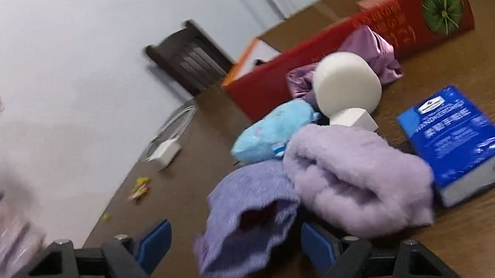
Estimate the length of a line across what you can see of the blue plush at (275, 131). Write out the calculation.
Real size ≈ 8.7 cm
Opposite edges: (241, 163), (308, 102)
Size in the image = √((308 − 241)² + (163 − 102)²) = 91 px
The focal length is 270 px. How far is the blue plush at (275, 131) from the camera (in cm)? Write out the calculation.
Depth = focal length × real size ÷ size in the image = 270 × 8.7 ÷ 91 = 25.8 cm
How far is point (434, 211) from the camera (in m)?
0.126
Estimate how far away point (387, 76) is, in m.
0.233
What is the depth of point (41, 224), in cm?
48.3
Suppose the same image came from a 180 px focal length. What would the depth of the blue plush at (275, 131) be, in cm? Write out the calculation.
Depth = focal length × real size ÷ size in the image = 180 × 8.7 ÷ 91 = 17.2 cm
